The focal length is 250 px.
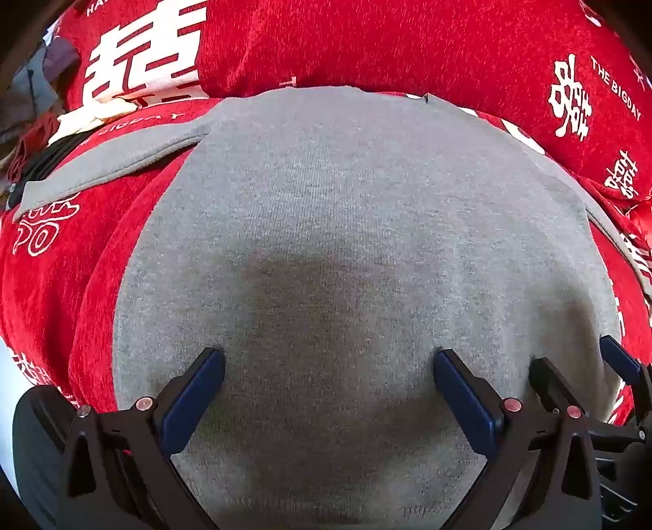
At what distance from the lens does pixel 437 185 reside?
154mm

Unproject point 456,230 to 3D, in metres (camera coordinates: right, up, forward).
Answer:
(0.077, 0.027, 0.133)

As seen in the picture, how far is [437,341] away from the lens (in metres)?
0.104

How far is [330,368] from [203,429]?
0.204ft

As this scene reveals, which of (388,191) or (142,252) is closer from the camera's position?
(142,252)

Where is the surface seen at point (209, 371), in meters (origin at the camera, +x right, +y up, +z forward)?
(-0.046, -0.037, 0.086)

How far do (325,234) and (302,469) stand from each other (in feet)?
0.359

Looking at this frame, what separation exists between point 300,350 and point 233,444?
5.1 cm

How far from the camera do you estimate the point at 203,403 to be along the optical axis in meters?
0.080

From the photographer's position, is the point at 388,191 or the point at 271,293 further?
the point at 388,191

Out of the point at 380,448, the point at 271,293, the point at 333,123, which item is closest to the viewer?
the point at 380,448

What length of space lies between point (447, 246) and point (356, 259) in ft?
0.174

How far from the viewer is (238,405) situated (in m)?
0.089

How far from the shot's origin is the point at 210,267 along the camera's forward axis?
11.5 centimetres

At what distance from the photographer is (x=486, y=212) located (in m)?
0.147

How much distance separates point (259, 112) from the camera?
7.81 inches

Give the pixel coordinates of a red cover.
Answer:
[366,44]

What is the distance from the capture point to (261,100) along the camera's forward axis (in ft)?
0.819
